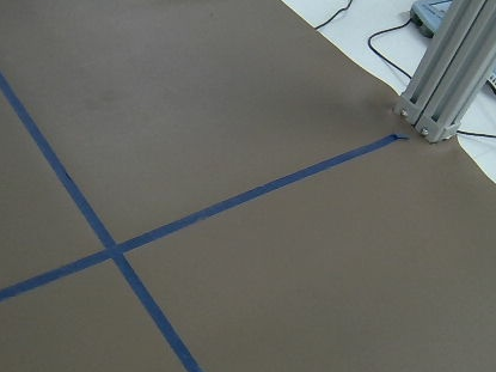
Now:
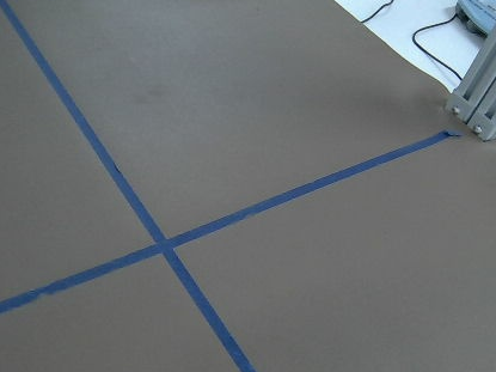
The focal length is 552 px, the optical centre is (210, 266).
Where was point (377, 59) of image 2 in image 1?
[328, 63]
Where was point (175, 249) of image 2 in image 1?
[125, 254]
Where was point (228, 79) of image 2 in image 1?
[181, 84]
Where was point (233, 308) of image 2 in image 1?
[183, 311]
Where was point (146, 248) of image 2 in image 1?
[96, 253]
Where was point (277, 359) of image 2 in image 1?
[226, 361]
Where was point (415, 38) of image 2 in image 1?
[370, 43]
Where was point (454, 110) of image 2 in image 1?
[402, 113]
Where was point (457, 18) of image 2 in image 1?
[411, 23]
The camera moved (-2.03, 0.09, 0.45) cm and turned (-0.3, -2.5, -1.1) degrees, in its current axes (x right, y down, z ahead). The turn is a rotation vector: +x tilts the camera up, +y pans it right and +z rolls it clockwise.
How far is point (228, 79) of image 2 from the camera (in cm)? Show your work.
Match in image 1: (181, 84)
Lens distortion: small
Without the rotation = (181, 84) rotated by (0.3, 2.5, 1.1) degrees = (209, 81)
Disparity in x = 209 - 228 = -19 px
Pixels from centre = 209 - 210 = -1 px
Depth = (focal length * move right - pixels from centre * move ahead) / disparity = (552 * (-2.03) - (-1) * 0.45) / (-19) = (-1120.56 - (-0.45)) / (-19) = -1120.11 / (-19) = 59.0 cm
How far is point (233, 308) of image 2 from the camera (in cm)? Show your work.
Match in image 1: (183, 311)
Lens distortion: small
Without the rotation = (183, 311) rotated by (0.3, 2.5, 1.1) degrees = (206, 308)
Disparity in x = 206 - 233 = -27 px
Pixels from centre = 206 - 210 = -4 px
Depth = (focal length * move right - pixels from centre * move ahead) / disparity = (552 * (-2.03) - (-4) * 0.45) / (-27) = (-1120.56 - (-1.8)) / (-27) = -1118.76 / (-27) = 41.4 cm
